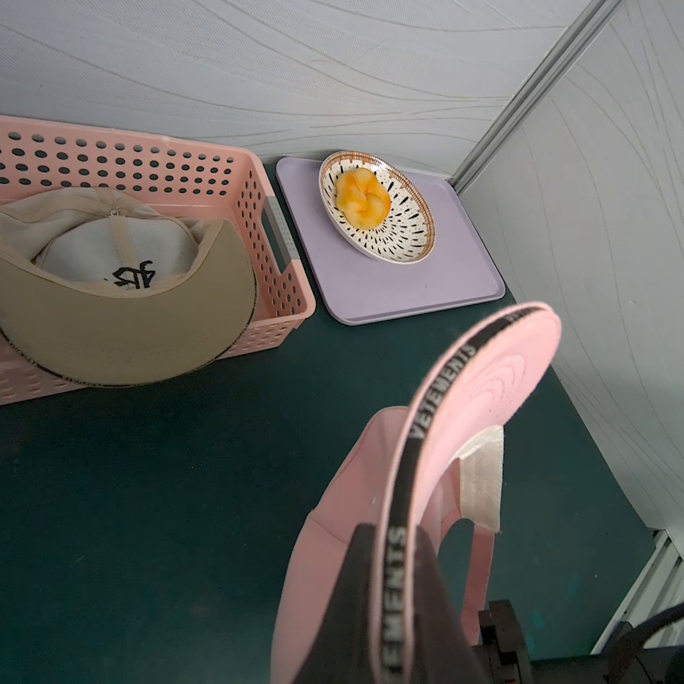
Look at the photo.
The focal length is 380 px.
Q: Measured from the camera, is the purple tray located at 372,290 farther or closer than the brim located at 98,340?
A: farther
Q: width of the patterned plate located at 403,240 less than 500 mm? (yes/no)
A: yes
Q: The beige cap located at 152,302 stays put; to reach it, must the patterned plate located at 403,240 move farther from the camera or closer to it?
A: closer
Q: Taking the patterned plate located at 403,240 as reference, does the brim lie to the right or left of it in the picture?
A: left
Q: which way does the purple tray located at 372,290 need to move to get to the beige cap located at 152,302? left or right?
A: left
